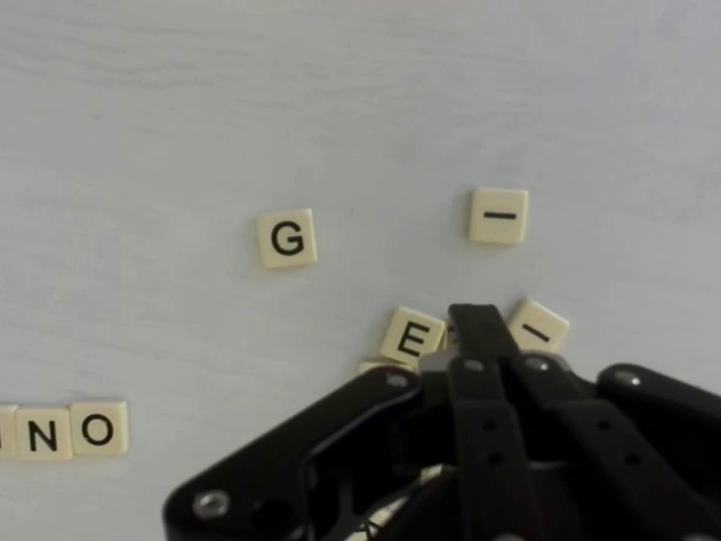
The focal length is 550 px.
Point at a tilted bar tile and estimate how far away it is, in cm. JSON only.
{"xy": [538, 326], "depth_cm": 19.4}
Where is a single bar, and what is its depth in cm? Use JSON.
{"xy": [499, 216], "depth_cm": 18.8}
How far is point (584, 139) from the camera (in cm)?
18.8
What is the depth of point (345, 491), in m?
0.105
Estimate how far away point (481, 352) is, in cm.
13.6
